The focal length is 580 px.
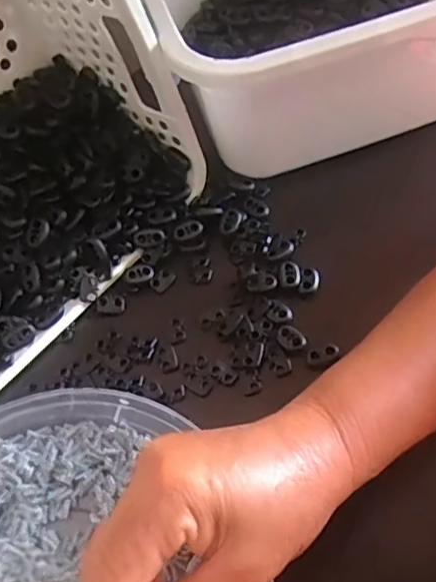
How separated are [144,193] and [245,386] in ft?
0.528

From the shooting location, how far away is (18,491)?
0.357 metres

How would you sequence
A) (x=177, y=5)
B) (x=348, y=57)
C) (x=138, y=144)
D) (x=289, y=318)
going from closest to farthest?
(x=348, y=57) → (x=289, y=318) → (x=138, y=144) → (x=177, y=5)

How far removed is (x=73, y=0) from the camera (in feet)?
1.262

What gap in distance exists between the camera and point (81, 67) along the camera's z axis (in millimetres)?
443

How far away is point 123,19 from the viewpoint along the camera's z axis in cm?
36.1

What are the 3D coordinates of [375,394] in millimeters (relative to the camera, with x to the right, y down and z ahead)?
(76, 50, 275)

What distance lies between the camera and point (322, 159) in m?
0.454

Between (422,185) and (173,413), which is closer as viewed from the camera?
(173,413)

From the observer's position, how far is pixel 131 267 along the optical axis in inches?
16.69

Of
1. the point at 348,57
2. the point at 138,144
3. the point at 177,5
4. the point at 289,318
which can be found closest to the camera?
the point at 348,57

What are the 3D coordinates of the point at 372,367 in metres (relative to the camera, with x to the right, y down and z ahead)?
(0.078, 0.038, 0.286)

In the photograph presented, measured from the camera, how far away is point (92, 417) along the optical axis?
369 millimetres

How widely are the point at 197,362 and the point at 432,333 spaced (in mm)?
159

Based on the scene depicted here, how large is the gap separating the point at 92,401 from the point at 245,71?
0.720ft

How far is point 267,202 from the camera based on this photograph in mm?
449

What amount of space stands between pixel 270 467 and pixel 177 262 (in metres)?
0.215

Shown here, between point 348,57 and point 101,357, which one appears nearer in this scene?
point 348,57

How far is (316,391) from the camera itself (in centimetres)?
28.7

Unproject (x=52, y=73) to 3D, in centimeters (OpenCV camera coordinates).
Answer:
(-11.6, -15.4, 43.3)

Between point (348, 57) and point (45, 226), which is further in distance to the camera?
point (45, 226)

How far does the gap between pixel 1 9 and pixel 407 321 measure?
0.340 meters

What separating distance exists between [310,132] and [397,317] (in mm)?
170
